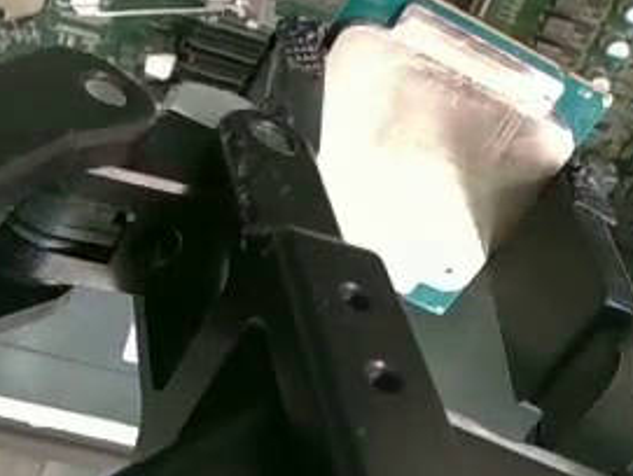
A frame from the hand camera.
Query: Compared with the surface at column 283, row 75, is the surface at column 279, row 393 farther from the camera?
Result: No
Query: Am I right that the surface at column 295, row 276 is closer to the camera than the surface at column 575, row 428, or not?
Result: Yes
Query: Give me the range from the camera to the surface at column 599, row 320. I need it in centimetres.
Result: 12
